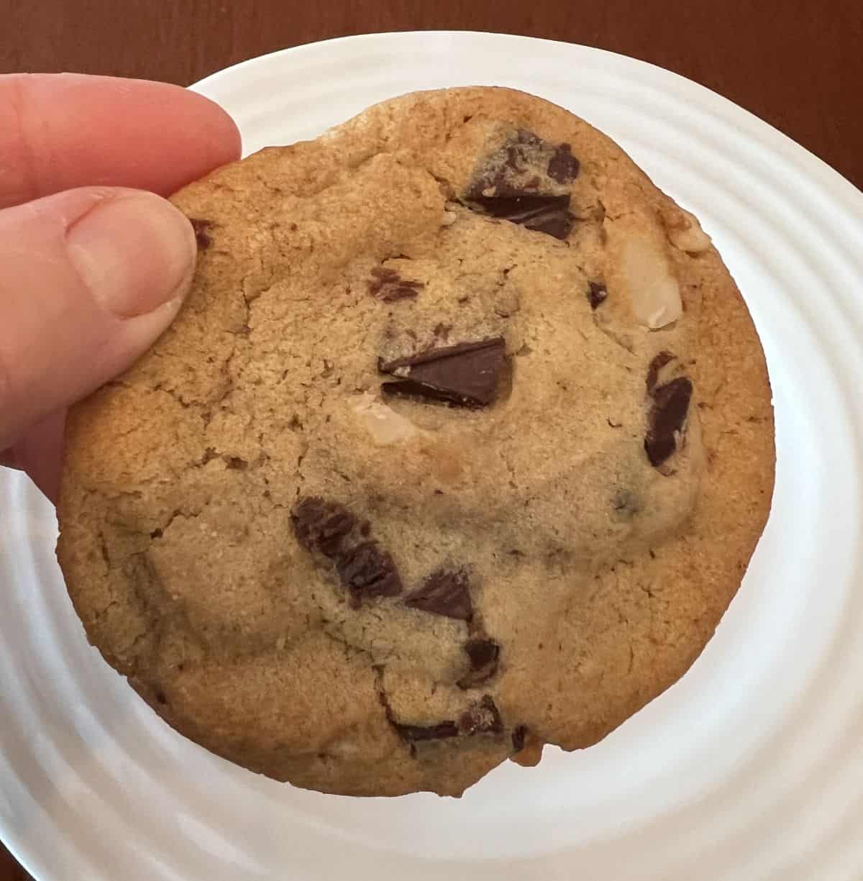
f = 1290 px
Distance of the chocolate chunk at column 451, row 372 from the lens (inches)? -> That's 6.1 inches.
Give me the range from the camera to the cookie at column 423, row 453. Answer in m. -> About 0.152 meters from the camera.
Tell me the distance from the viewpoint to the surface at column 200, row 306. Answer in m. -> The camera is 0.161 meters from the surface at column 200, row 306.
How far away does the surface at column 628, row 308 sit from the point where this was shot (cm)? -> That's 16.6 centimeters.
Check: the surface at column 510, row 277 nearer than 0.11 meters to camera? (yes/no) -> No.
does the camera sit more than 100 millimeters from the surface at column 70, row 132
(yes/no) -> Yes.
